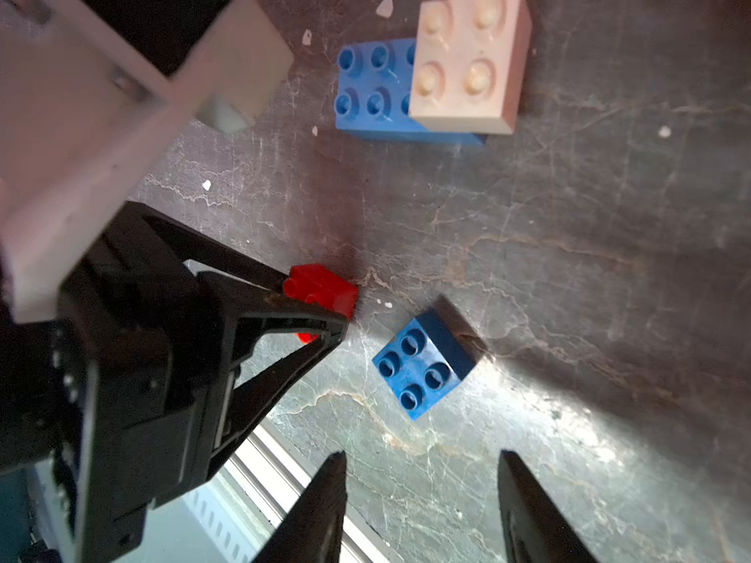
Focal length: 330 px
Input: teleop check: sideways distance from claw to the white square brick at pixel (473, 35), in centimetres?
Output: 1.5 right
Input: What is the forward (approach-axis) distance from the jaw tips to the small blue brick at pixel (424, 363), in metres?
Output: 0.049
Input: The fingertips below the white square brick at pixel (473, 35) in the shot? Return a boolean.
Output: true
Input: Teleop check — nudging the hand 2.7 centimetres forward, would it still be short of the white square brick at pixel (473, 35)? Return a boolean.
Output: true
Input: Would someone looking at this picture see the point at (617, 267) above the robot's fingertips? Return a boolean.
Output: true
